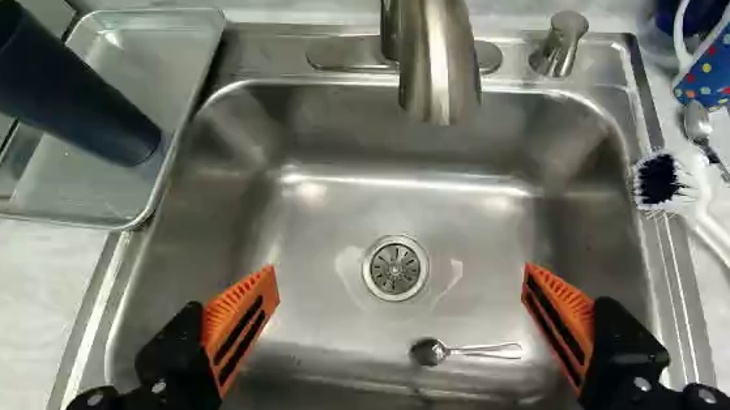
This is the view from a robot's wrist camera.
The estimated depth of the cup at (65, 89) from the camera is 28.2cm.
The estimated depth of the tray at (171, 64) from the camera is 43.8cm.
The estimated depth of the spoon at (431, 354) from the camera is 48.8cm.
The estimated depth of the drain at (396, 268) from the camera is 55.9cm.
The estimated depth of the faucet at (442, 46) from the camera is 17.7cm.
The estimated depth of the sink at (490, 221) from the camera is 55.6cm.
